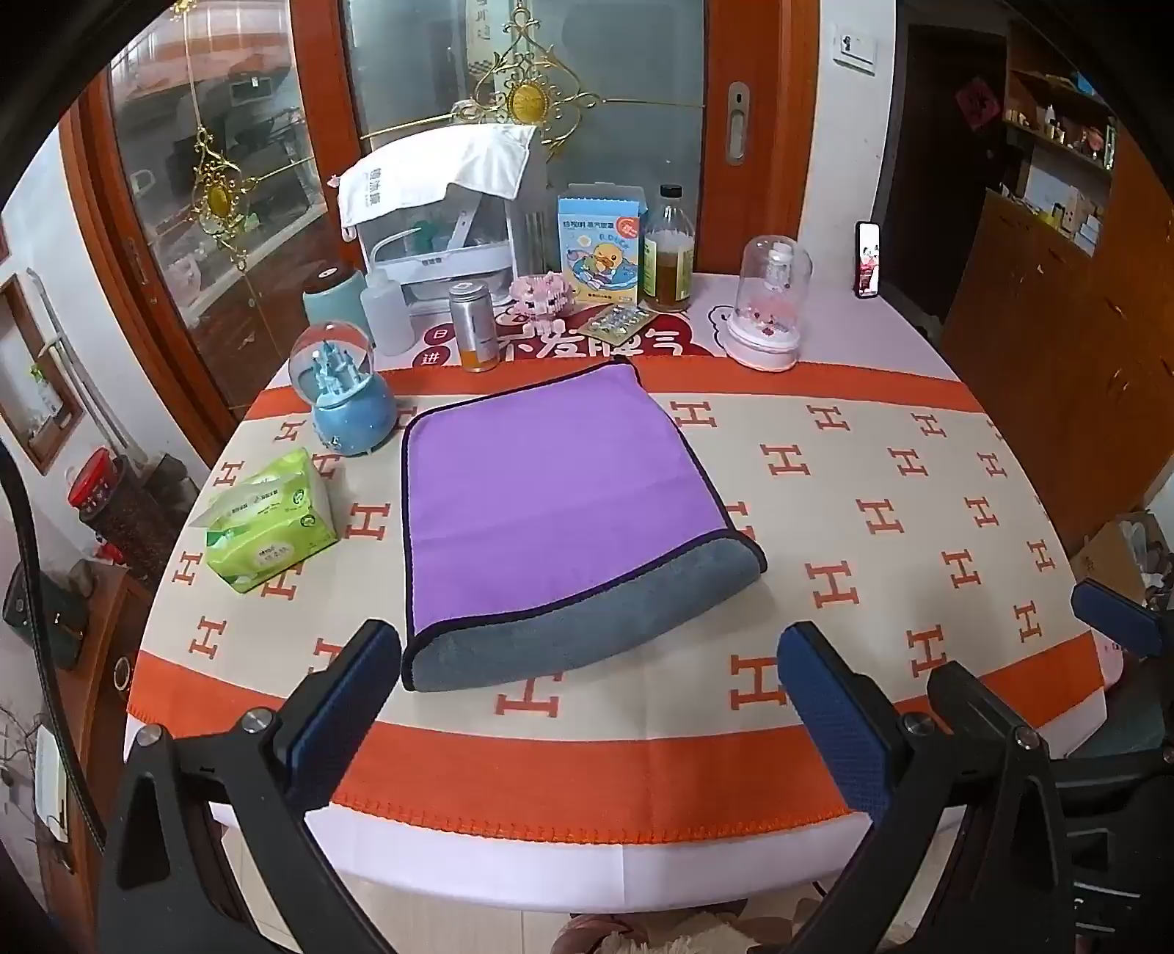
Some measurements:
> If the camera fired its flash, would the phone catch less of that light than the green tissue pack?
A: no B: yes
B: yes
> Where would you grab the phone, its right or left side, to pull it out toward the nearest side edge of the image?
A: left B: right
B: right
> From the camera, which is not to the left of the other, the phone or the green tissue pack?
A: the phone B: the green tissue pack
A: the phone
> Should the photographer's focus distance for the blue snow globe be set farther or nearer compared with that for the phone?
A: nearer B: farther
A: nearer
